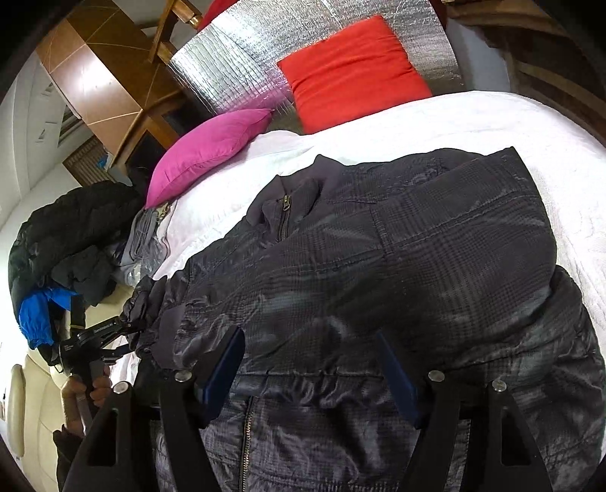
From the viewpoint of this shot, is pixel [378, 73] under 27 centimetres away?
No
between pixel [239, 189] and pixel [380, 274] which is further from camera
Pixel [239, 189]
Where along the depth axis is pixel [395, 187], counting from the camera?
~21.1 centimetres
Can you see whether pixel [394, 212] or pixel [440, 386] is farther from the camera?
Pixel [394, 212]
